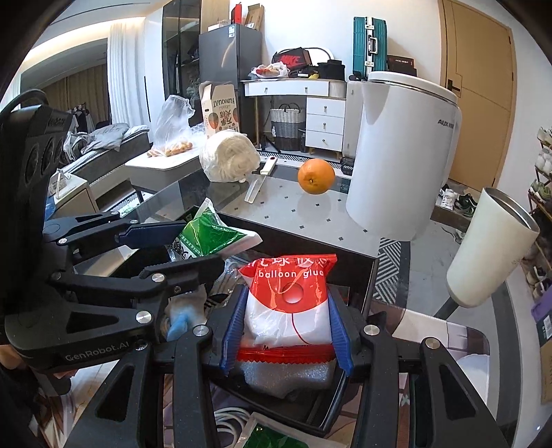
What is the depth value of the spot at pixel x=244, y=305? 10.5 cm
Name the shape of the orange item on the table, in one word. Round
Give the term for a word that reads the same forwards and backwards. A palindrome
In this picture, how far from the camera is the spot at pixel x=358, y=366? 6.3 cm
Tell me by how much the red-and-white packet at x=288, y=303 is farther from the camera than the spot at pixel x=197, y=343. 3.8 cm
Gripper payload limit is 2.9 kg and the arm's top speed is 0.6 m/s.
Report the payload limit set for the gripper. The gripper's payload limit is 2.9 kg.
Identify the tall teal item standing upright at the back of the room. A suitcase
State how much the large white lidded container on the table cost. I can't tell what the container cost from a photo.
